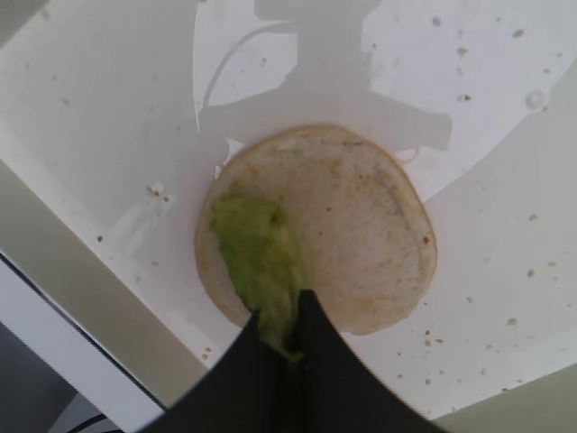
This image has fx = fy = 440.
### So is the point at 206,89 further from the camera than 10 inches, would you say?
Nope.

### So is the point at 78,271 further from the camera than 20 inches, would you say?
Nope.

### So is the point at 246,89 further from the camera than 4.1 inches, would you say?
Yep.

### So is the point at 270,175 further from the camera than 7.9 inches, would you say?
Nope.

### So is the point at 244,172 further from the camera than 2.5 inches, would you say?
Yep.

